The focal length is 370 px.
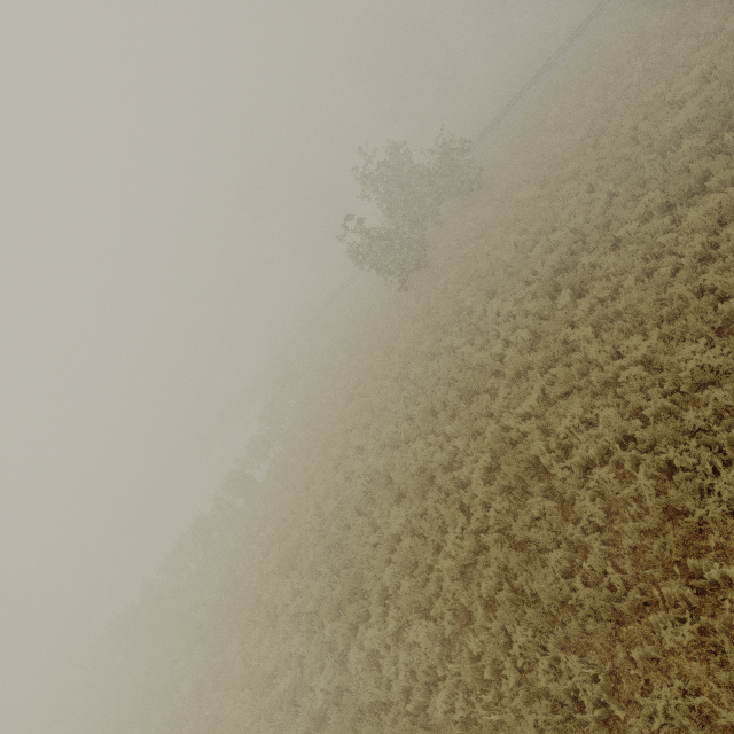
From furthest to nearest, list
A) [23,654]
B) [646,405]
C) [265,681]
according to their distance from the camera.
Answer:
[23,654], [265,681], [646,405]

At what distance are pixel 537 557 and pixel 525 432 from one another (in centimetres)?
294

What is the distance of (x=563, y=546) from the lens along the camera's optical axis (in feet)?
22.3

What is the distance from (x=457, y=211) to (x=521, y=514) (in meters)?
20.4

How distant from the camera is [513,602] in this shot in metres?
7.10

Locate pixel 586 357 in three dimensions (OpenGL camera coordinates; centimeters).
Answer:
(549, 24, -917)

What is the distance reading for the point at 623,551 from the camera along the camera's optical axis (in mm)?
6238

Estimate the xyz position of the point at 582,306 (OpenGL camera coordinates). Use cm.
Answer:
(567, 159, -967)

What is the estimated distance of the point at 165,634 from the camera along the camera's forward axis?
19672 mm

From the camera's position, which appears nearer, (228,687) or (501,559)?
(501,559)

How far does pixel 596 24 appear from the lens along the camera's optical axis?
2453 centimetres

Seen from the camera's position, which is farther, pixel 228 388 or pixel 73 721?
pixel 228 388

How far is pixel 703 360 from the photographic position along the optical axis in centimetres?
649

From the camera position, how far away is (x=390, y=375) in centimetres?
1664

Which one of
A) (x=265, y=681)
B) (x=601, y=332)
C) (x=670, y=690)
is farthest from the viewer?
(x=265, y=681)

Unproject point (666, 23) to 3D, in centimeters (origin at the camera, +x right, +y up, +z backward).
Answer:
(1350, 1546, -1652)

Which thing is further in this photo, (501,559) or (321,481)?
(321,481)

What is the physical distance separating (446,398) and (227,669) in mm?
12274

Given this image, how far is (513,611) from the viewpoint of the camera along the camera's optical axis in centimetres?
697
